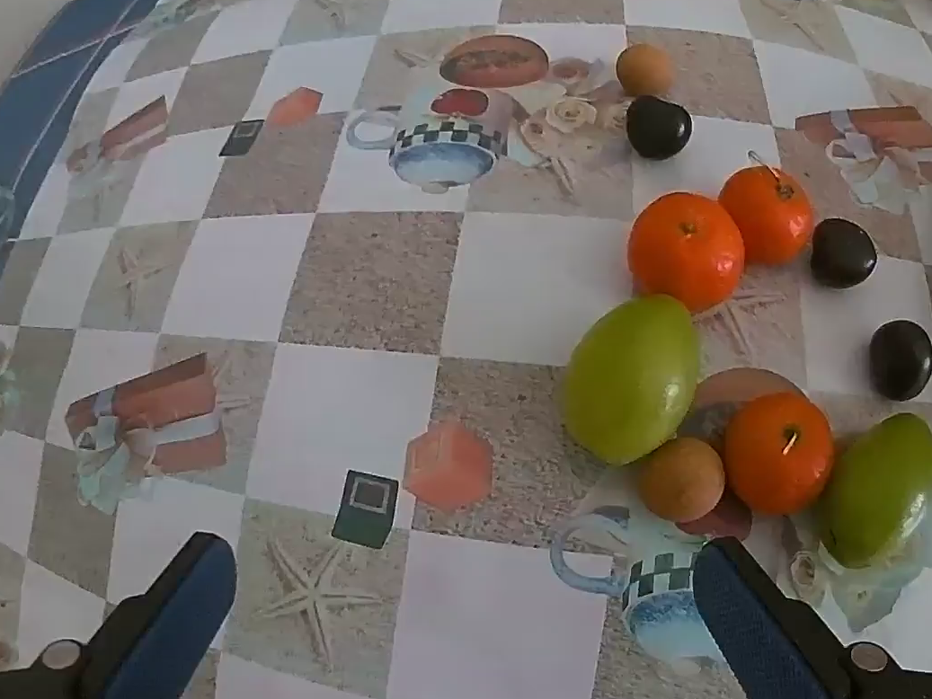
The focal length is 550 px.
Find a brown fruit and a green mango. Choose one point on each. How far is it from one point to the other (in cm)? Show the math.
Brown fruit: at (682, 478), depth ≈ 14.9 cm
Green mango: at (632, 372), depth ≈ 14.8 cm
Difference in the image plane ≈ 3.5 cm
Depth difference = 14.9 - 14.8 = 0.1 cm
Straight-line distance = √(difference in the image plane² + depth difference²) = √(3.5² + 0.1²) = 3.5 cm
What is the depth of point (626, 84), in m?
0.21
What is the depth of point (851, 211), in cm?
18.5
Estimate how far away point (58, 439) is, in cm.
22.3
